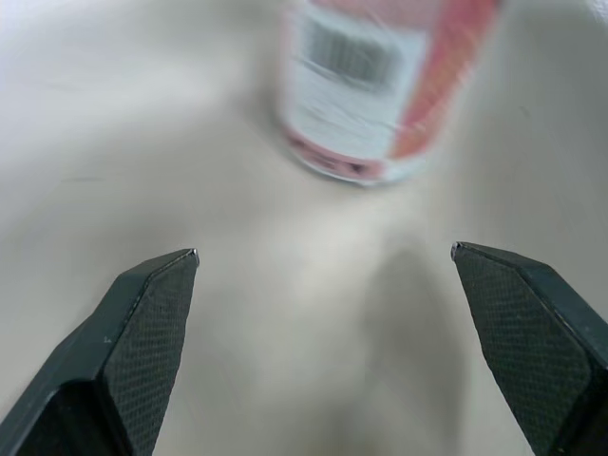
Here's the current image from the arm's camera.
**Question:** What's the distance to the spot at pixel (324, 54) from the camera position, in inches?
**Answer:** 4

